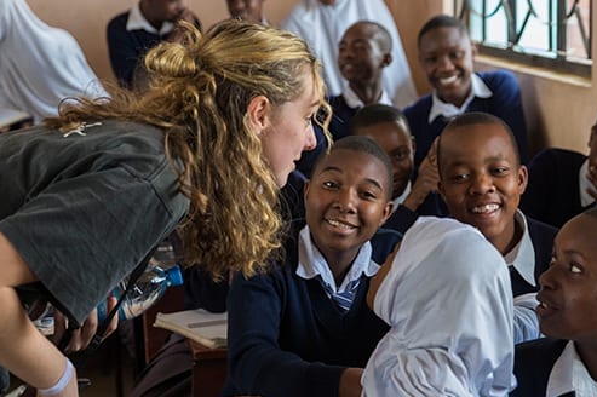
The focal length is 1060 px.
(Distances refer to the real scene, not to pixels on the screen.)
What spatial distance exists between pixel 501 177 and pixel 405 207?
1.57ft

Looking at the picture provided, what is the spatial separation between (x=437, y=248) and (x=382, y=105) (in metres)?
1.83

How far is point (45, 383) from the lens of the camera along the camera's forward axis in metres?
1.45

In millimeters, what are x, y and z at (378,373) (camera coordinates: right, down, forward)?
(129, 282, 1704)

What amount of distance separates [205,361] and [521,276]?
73cm

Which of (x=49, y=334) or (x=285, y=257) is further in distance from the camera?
(x=285, y=257)

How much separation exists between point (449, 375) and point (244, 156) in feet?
1.49

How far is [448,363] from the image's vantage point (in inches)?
63.4

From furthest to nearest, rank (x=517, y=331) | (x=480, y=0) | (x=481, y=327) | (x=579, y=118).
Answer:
(x=480, y=0) > (x=579, y=118) > (x=517, y=331) > (x=481, y=327)

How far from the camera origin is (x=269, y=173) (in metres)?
1.61

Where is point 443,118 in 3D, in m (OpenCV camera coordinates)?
(0.58, -0.32, 4.20)

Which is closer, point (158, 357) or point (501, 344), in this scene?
point (501, 344)

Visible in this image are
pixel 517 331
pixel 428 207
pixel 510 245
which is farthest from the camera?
pixel 428 207

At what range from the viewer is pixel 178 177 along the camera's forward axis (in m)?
1.44

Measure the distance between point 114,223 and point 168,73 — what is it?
35cm

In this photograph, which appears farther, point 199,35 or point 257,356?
point 257,356

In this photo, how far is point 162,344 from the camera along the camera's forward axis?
314 cm

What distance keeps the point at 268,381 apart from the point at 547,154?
1805 mm

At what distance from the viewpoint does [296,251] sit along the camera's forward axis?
7.63ft

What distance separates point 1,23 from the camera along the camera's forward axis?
18.7 feet

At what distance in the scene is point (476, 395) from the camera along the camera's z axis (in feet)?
5.41

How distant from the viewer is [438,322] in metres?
1.64

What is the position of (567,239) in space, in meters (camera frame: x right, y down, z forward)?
(0.48, 0.07, 1.88)
